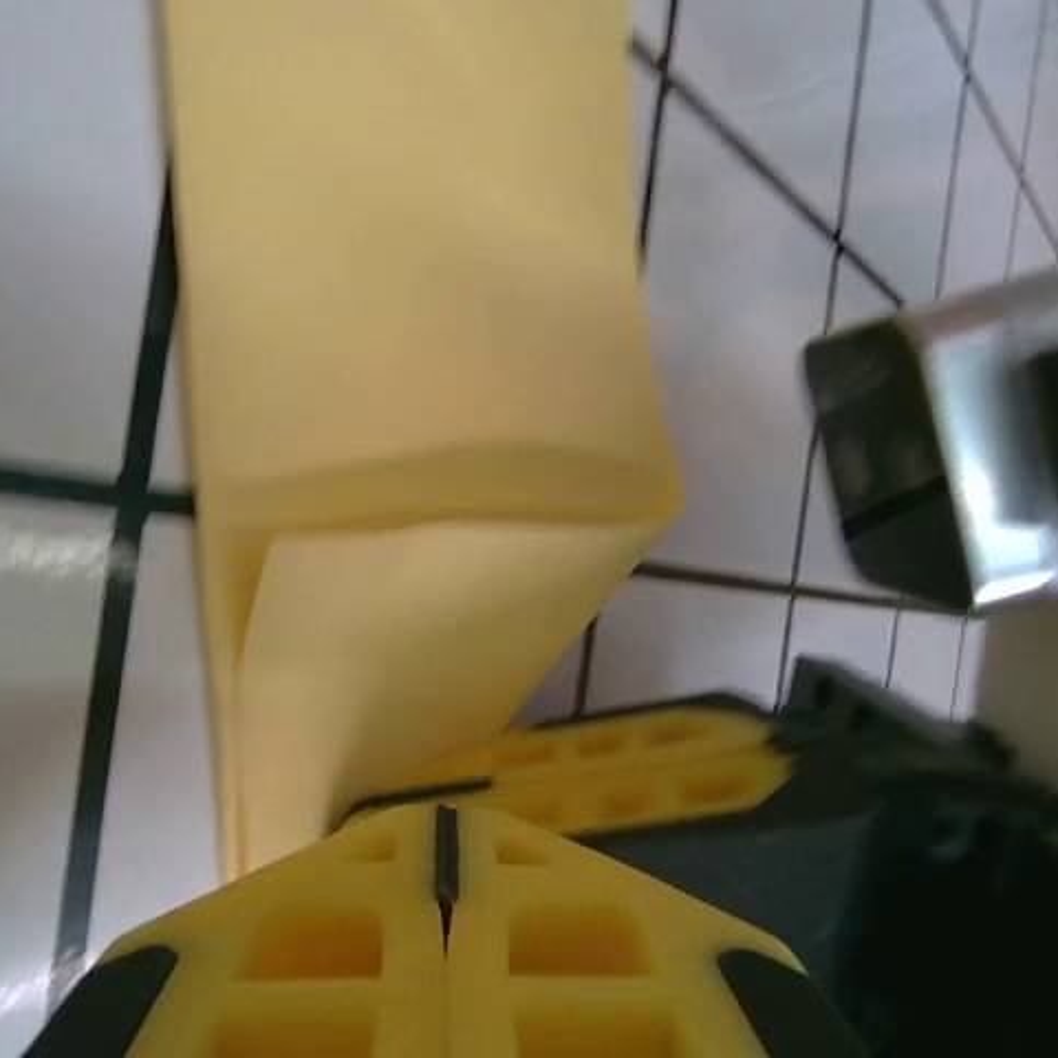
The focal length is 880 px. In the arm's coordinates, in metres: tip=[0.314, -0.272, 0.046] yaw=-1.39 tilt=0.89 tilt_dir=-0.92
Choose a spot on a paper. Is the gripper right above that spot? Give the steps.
Paper: pixel (417, 397)
Where the gripper would land: (250, 768)
Gap right in the picture ~ 0.031 m
Gap up in the picture ~ 0.050 m
Picture right, in the arm's axes = (cos(yaw), sin(yaw)) = (cos(-1.39), sin(-1.39)) = (0.180, -0.984)
Picture up, in the arm's axes = (-sin(yaw), cos(yaw)) = (0.984, 0.180)
Move = gap right * picture right + gap up * picture up = 0.031 * (0.180, -0.984) + 0.050 * (0.984, 0.180) = (0.055, -0.022) m
Goal = tip + move = (0.314, -0.272) + (0.055, -0.022) = (0.369, -0.294) m
Distance to move = sqrt(0.055**2 + (-0.022)**2) = 0.059 m
Lined up (within 0.02 m)? 0.059 >= 0.02, so no
